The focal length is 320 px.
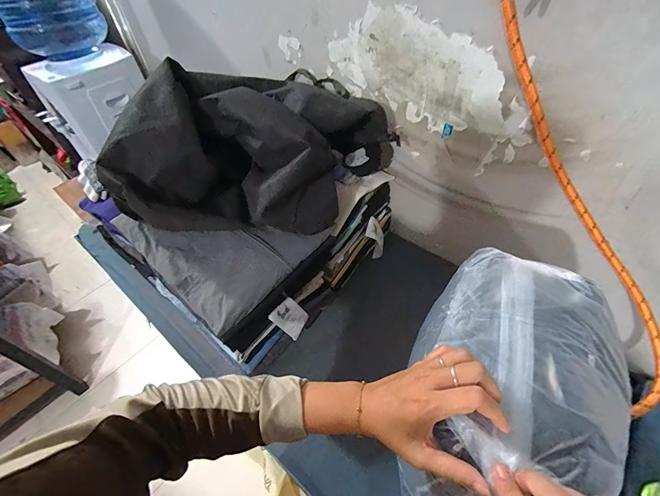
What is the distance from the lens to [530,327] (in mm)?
334

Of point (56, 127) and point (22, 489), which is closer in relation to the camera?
point (22, 489)

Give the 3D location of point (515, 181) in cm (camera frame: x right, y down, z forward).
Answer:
(35.5, -12.7, 61.8)

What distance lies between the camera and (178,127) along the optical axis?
20.63 inches

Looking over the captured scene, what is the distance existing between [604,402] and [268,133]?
1.823 ft

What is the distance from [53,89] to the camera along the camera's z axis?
1028 millimetres

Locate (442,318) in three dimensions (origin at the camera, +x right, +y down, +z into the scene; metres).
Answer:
(0.131, 0.082, 0.375)

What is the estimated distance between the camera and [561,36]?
45.0cm

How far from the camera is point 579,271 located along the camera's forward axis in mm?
619

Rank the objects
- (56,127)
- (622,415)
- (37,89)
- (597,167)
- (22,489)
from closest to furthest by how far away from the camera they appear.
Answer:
(22,489), (622,415), (597,167), (37,89), (56,127)

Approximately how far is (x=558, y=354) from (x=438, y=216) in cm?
53.9

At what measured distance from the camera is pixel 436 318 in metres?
0.38

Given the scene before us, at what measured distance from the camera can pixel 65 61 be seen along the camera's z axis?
1060 millimetres

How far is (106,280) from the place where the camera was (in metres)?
2.17

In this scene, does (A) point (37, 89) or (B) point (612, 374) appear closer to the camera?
(B) point (612, 374)

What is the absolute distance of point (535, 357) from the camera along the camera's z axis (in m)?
0.31

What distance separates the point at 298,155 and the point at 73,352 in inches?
69.99

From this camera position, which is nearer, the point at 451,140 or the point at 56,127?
the point at 451,140

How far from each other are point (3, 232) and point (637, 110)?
2.85m

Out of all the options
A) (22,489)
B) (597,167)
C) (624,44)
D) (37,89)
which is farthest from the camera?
(37,89)

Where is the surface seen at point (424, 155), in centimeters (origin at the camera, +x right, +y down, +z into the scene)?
(21.1, -20.5, 71.6)

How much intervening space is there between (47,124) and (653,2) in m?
1.56

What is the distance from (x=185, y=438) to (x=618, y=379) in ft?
1.40
